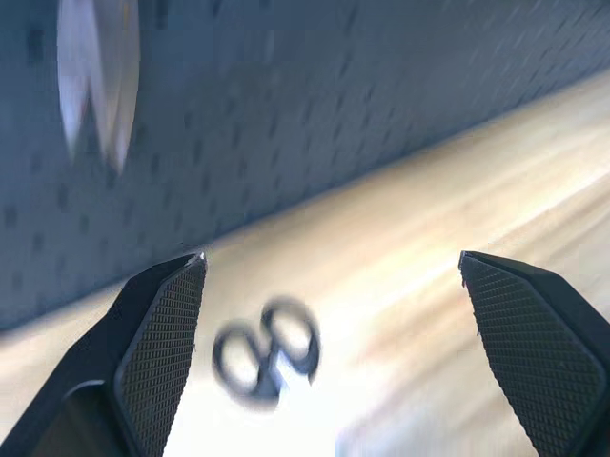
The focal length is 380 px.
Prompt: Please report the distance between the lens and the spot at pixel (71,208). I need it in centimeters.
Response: Somewhere near 20.0 centimeters.

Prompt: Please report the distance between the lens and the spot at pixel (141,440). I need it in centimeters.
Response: Somewhere near 6.4 centimeters.

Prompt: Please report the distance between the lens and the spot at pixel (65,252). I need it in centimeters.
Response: Somewhere near 22.2 centimeters.

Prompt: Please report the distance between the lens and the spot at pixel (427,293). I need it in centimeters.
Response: Somewhere near 25.0 centimeters.

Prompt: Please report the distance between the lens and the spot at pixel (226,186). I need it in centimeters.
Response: Somewhere near 24.5 centimeters.

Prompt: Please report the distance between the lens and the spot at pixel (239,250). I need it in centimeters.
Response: Somewhere near 26.8 centimeters.

